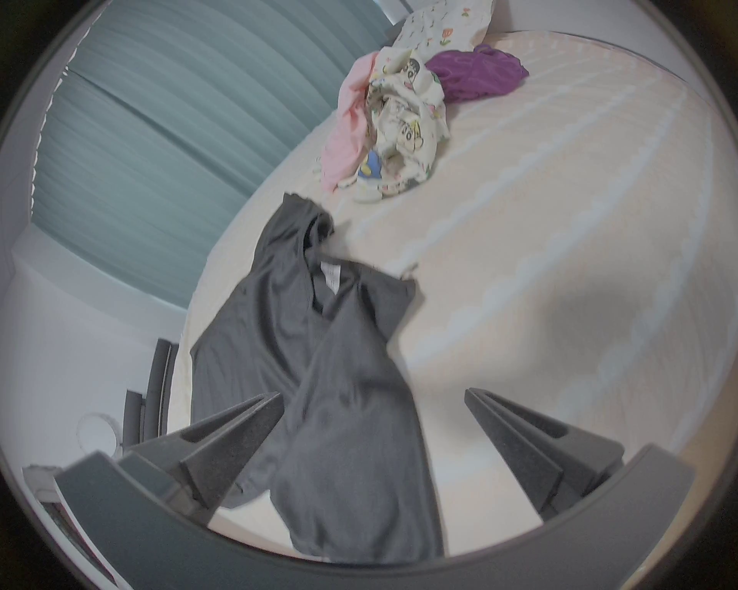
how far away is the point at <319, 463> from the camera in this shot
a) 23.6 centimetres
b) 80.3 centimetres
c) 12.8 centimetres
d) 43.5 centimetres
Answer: c) 12.8 centimetres
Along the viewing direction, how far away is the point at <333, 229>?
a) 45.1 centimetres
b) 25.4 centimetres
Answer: b) 25.4 centimetres
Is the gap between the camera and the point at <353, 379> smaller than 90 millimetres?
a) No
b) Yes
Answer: a) No
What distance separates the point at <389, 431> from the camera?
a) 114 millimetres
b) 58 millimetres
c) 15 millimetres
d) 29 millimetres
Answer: a) 114 millimetres
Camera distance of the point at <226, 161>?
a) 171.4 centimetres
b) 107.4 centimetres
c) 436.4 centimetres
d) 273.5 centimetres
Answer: b) 107.4 centimetres
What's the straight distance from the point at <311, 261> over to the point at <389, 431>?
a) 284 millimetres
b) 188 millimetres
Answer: b) 188 millimetres
